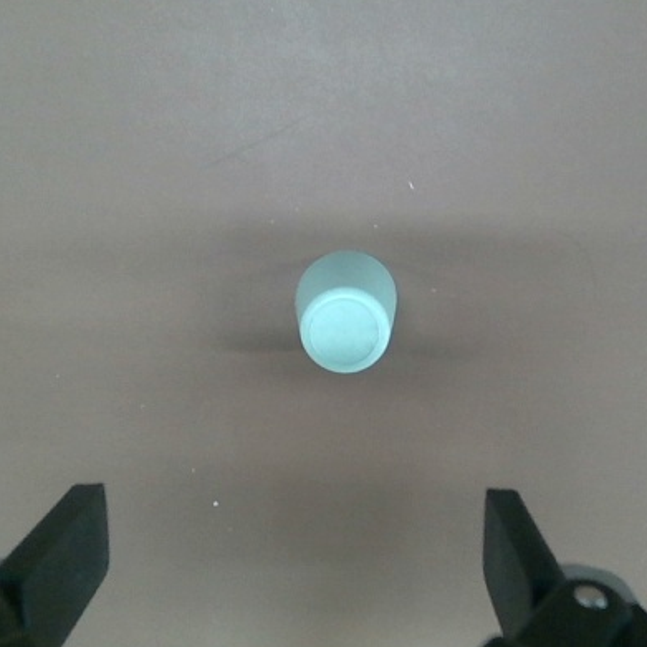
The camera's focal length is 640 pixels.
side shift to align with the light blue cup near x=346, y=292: Right: 1.4 cm
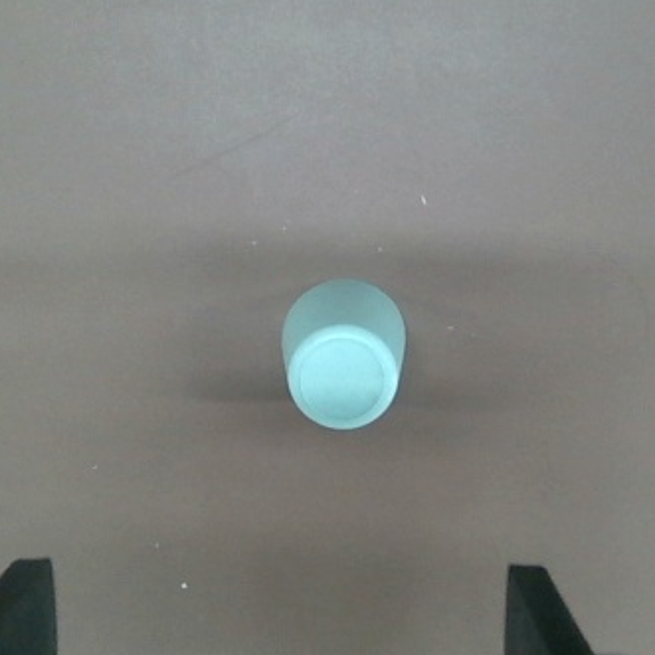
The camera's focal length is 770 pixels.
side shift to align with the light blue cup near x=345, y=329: Right: 1.6 cm
